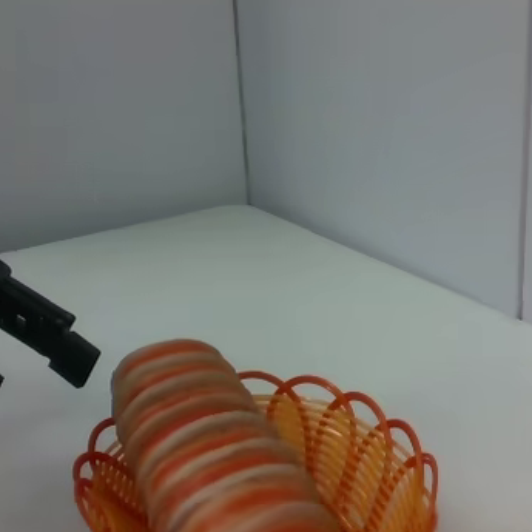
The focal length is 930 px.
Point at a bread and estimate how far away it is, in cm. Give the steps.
Position in the image: (238, 518)
Endpoints: (148, 513), (282, 443)
Span in the image = √((282 - 148)² + (513 - 443)²) = 151 px
Real span ≈ 5.9 cm
Depth = focal length · real span / span in the image = 930 · 5.9 / 151 = 36.3 cm
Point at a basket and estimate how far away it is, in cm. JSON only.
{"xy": [364, 460], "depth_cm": 41.6}
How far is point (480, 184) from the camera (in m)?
0.622
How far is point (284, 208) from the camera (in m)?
0.893
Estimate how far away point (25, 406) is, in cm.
56.0
